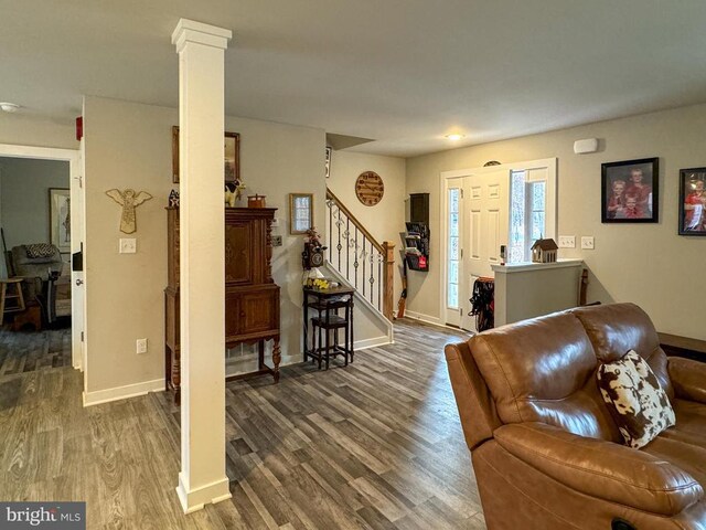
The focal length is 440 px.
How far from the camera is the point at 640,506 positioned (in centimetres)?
133

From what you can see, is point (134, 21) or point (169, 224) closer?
point (134, 21)

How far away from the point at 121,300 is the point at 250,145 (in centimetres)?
181

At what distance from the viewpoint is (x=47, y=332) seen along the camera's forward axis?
19.1 feet

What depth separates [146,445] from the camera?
9.34 feet

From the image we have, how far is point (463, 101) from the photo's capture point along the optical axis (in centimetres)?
367

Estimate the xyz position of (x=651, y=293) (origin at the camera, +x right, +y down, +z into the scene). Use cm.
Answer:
(278, 26, 410)

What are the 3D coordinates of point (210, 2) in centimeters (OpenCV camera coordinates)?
(-66, -121, 204)

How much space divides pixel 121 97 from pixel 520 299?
381cm

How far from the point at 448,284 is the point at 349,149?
2.32m

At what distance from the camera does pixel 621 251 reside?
430 centimetres

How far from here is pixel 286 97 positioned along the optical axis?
3531 mm

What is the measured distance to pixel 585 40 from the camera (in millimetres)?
2479

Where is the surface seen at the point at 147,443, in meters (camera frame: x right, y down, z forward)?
(-1.34, 1.16, 2.88)

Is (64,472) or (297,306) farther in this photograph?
(297,306)

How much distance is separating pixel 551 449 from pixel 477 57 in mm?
2269

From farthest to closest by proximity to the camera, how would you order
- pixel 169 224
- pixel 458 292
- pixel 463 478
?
pixel 458 292 > pixel 169 224 > pixel 463 478

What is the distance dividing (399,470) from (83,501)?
167 centimetres

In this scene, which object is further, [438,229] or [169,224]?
[438,229]

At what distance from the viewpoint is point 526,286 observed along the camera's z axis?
13.6 ft

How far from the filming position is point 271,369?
169 inches

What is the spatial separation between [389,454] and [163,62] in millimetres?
2827

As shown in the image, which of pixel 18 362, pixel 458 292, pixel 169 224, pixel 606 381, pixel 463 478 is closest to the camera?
pixel 606 381
